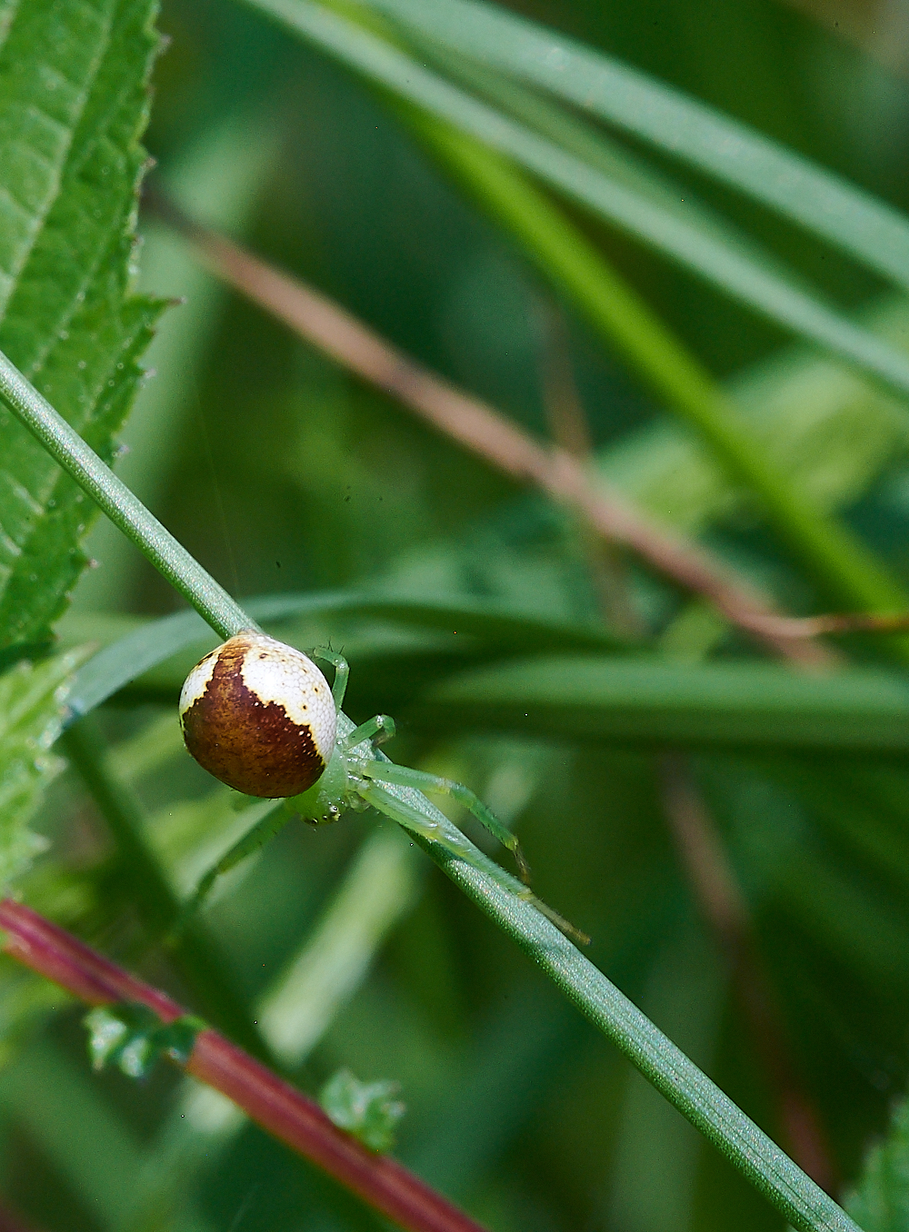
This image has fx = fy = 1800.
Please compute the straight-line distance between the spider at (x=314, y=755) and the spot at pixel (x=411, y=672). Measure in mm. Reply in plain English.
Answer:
13 millimeters or so.
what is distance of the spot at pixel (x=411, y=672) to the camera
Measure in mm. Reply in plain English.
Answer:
It's roughly 59 millimeters from the lens.
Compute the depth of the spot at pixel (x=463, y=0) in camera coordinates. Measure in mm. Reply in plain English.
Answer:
Maybe 62 millimeters.
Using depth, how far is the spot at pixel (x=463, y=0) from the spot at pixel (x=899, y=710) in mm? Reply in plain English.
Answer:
Around 29 millimeters.
